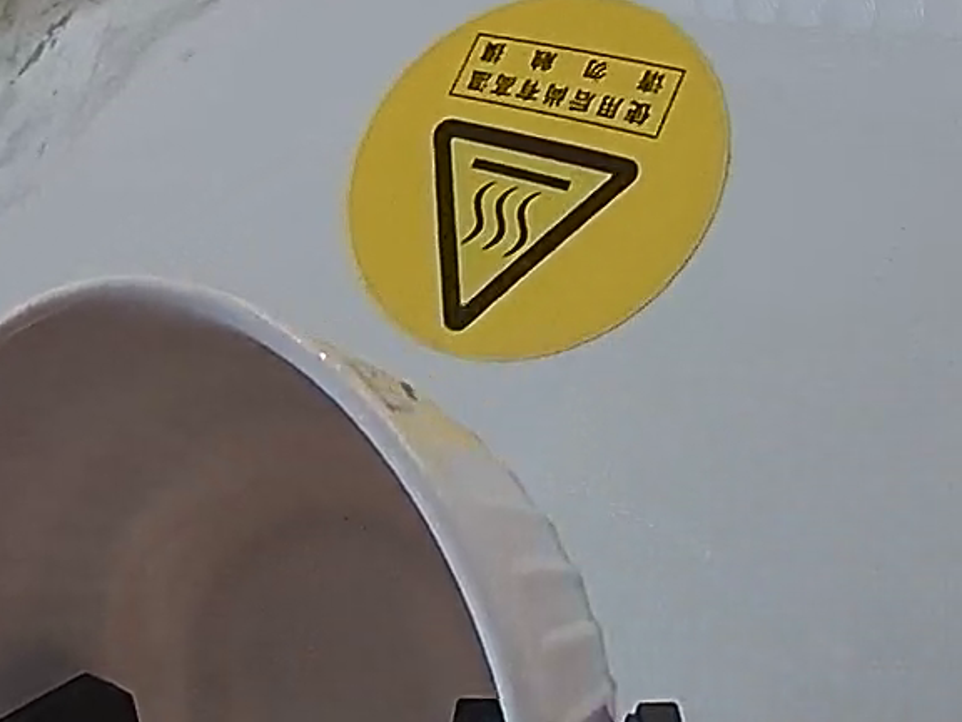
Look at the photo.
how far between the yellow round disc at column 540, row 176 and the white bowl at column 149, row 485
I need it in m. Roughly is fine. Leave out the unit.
0.13
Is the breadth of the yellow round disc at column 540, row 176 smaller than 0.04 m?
no
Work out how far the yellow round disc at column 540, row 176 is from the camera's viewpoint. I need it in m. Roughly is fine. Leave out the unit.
0.24
